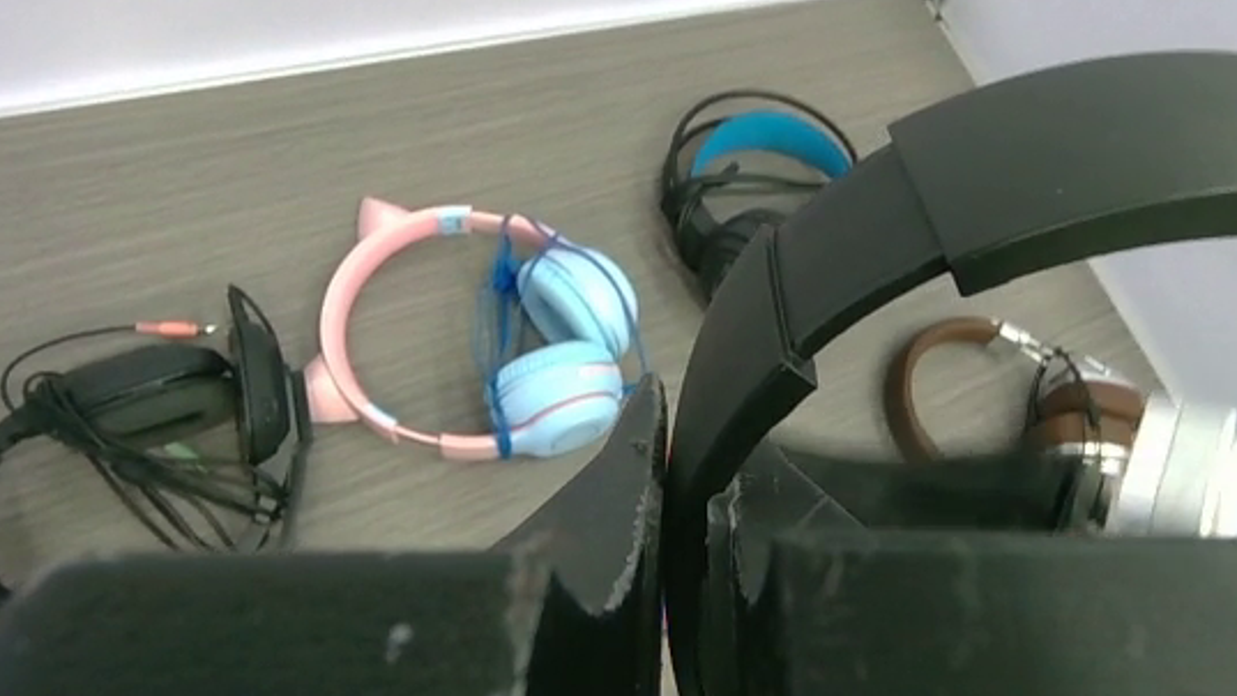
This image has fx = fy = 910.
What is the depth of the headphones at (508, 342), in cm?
59.5
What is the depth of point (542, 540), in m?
0.083
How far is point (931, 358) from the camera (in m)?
0.771
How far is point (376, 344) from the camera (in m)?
0.612
